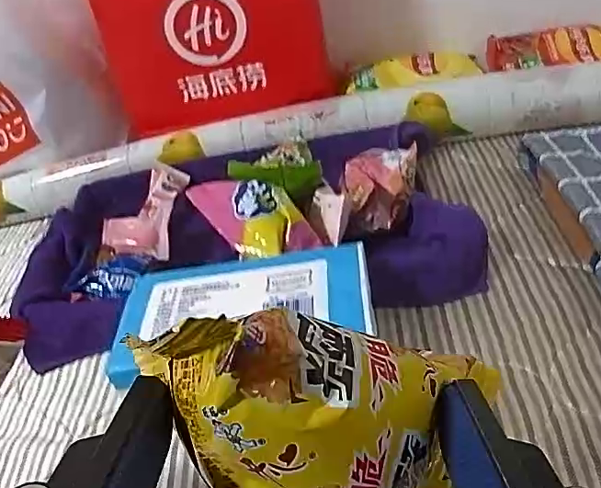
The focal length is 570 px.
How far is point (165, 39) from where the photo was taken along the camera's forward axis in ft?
1.78

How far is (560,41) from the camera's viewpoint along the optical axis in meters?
0.58

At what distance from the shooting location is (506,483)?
79 mm

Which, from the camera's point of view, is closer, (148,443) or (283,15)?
(148,443)

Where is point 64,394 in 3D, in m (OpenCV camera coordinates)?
(-0.172, 0.110, 0.379)

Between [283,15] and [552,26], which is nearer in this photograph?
[283,15]

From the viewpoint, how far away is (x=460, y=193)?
483 mm

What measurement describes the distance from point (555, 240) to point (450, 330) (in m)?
0.12

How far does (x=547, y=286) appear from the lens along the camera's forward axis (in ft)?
1.21

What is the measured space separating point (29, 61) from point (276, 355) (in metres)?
0.54

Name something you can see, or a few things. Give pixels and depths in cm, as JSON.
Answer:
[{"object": "crinkly yellow chip bag", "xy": [328, 447], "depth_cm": 10.2}]

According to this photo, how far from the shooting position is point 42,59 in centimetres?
53.2

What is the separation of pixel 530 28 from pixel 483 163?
0.25 metres

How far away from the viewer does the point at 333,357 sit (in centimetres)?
10.9

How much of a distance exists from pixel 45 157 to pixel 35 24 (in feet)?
0.49

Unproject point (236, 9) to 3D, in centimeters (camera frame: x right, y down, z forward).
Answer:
(-6.3, -23.0, 52.1)

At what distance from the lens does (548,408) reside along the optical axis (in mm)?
292

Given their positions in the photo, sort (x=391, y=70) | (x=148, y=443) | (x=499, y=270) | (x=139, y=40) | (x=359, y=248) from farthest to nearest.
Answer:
(x=391, y=70), (x=139, y=40), (x=499, y=270), (x=359, y=248), (x=148, y=443)
